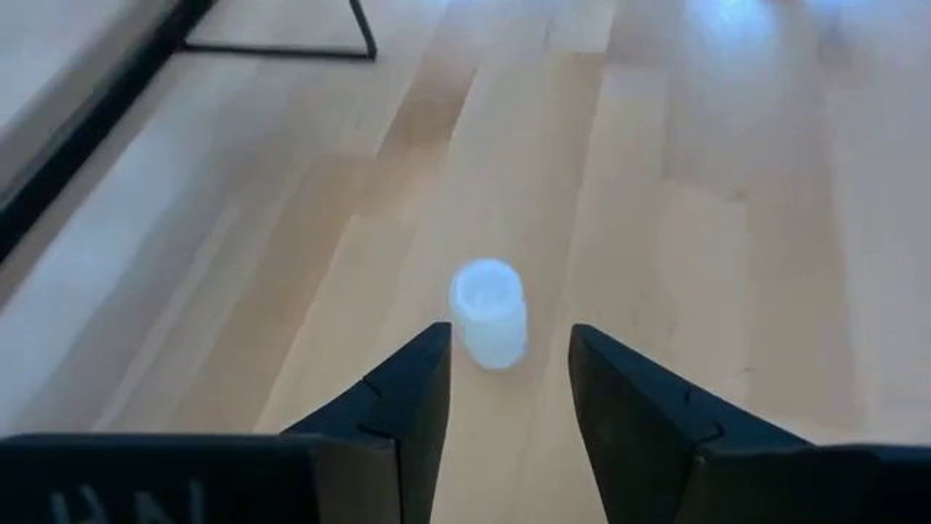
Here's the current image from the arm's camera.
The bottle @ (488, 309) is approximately 0.03 m in width.
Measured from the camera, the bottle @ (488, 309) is 0.20 m away.
